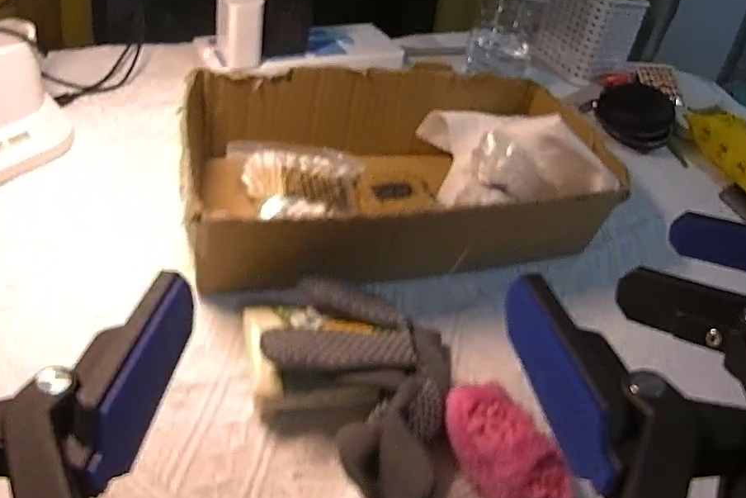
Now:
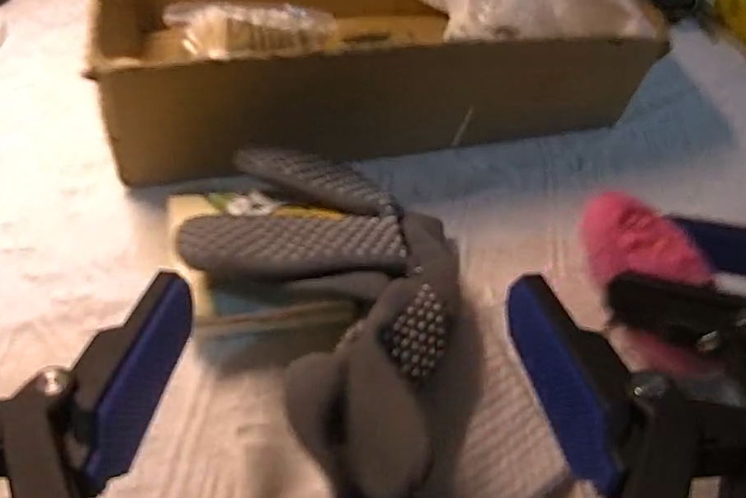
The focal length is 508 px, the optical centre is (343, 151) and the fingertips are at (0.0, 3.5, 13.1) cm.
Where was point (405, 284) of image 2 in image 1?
[415, 379]
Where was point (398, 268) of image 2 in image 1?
[411, 368]
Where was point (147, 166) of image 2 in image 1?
[222, 278]
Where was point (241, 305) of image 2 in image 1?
[301, 390]
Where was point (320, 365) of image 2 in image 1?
[360, 430]
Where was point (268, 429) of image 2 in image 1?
[315, 475]
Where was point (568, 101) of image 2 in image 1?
[544, 236]
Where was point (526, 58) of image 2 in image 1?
[511, 212]
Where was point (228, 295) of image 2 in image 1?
[293, 383]
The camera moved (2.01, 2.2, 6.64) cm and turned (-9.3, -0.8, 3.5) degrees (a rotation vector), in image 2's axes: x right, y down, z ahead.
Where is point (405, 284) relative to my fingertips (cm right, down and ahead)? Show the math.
Match in image 1: (415, 379)
Lens distortion: too large to triangulate
Estimated depth ≈ 13.6 cm
Right of the camera = (x - centre x) * depth / focal length = (405 - 343) * 13.6 / 508 = 1.7 cm
Down from the camera = (y - centre y) * depth / focal length = (284 - 151) * 13.6 / 508 = 3.6 cm
From the fingertips = (right, down, depth) - fingertips = (1.7, 3.6, 13.6) - (0.0, 3.5, 13.1) = (1.7, 0.1, 0.5) cm
Would the fingertips close on that exact spot? yes
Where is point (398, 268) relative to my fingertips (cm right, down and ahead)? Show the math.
Match in image 1: (411, 368)
Lens distortion: too large to triangulate
Estimated depth ≈ 14.2 cm
Right of the camera = (x - centre x) * depth / focal length = (398 - 343) * 14.2 / 508 = 1.5 cm
Down from the camera = (y - centre y) * depth / focal length = (268 - 151) * 14.2 / 508 = 3.3 cm
From the fingertips = (right, down, depth) - fingertips = (1.5, 3.3, 14.2) - (0.0, 3.5, 13.1) = (1.5, -0.2, 1.1) cm
Would the fingertips close on that exact spot? maybe
